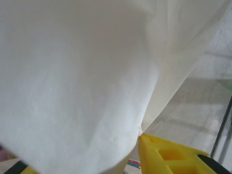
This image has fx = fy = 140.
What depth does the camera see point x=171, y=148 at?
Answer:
Looking through the camera, point x=171, y=148 is about 70 millimeters away.
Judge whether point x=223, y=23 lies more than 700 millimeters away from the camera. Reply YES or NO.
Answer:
NO
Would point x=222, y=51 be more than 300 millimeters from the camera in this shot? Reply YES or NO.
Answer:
YES
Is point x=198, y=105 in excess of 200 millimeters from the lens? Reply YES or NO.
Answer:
YES
